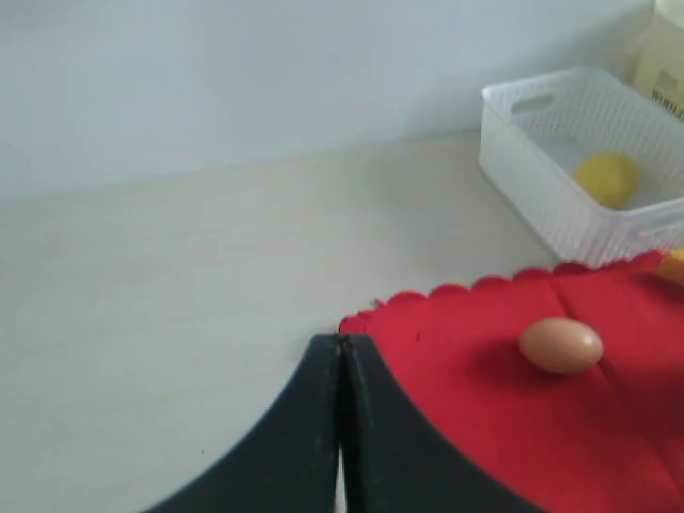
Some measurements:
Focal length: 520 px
In this image, which is closer: the egg at (x=559, y=344) or the basket at (x=547, y=122)?
=> The egg is nearer the lens.
How wide does the hand have to open to take the egg at (x=559, y=344)?
=> 0.040 m or so.
How much is the distance from the basket at (x=547, y=122) to the egg at (x=559, y=344)?
=> About 0.312 m apart.
